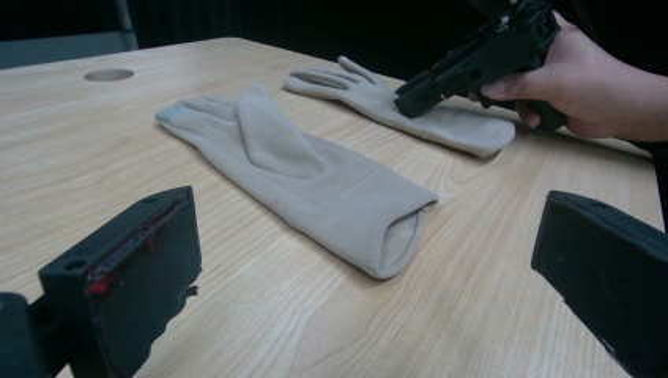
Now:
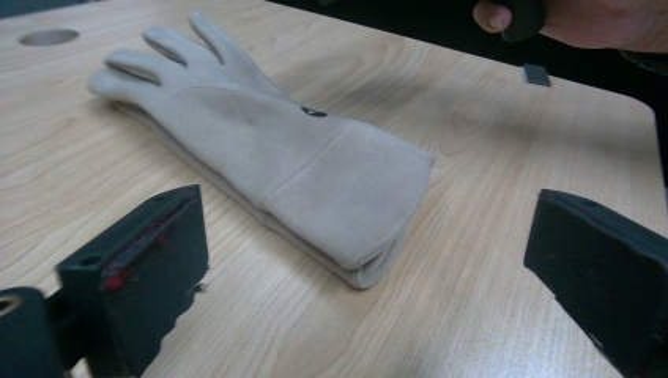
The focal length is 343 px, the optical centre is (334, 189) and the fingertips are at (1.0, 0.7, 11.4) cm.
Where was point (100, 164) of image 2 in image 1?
[150, 174]
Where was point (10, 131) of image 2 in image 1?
[75, 145]
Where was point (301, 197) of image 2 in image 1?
[325, 217]
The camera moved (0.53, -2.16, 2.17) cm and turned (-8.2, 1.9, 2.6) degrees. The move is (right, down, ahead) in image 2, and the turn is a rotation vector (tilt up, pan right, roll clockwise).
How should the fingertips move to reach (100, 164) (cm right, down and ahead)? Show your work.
In image 1: (150, 174)
Lens distortion: small
Without the rotation = (150, 174) rotated by (8.2, -1.9, -2.6) degrees = (130, 132)
Parallax in y = 132 - 164 = -32 px
Pixels from centre = 132 - 189 = -57 px
Depth = (focal length × move down - pixels from centre × move ahead) / parallax = (343 × (-2.16) - (-57) × 2.17) / (-32) = (-740.88 - (-123.69)) / (-32) = -617.19 / (-32) = 19.3 cm
Right of the camera = (x - centre x) × depth / focal length = (100 - 334) × 19.3 / 343 = -13.2 cm
Down from the camera = (y - centre y) × depth / focal length = (164 - 189) × 19.3 / 343 = -1.4 cm
From the fingertips = (right, down, depth) - fingertips = (-13.2, -1.4, 19.3) - (1.0, 0.7, 11.4) = (-14.2, -2.1, 7.9) cm
Between the fingers? no
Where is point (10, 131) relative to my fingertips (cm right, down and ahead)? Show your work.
In image 1: (75, 145)
Lens distortion: small
Without the rotation = (75, 145) rotated by (8.2, -1.9, -2.6) degrees = (46, 105)
Parallax in x = 46 - 10 = 36 px
Pixels from centre = 46 - 334 = -288 px
Depth = (focal length × move right - pixels from centre × move ahead) / parallax = (343 × 0.53 - (-288) × 2.17) / 36 = (181.79 - (-624.96)) / 36 = 806.75 / 36 = 22.4 cm
Right of the camera ≈ -21.4 cm
Down from the camera ≈ -3.8 cm
From the fingertips = (right, down, depth) - fingertips = (-21.4, -3.8, 22.4) - (1.0, 0.7, 11.4) = (-22.4, -4.5, 11.0) cm
Between the fingers? no
